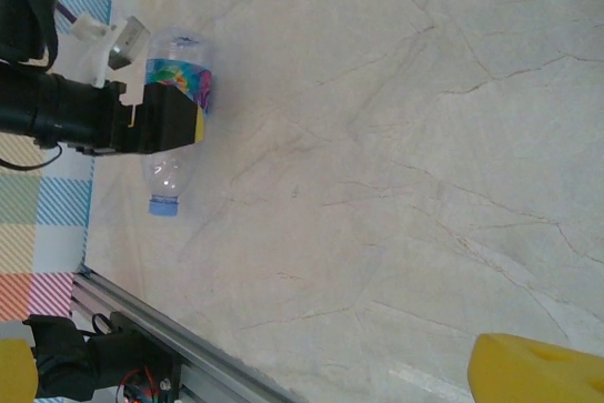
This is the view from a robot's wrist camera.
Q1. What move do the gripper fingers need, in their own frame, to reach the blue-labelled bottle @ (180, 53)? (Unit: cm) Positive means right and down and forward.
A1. -7.0, -0.3, 40.7

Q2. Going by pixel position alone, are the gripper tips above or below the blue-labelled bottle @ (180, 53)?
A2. below

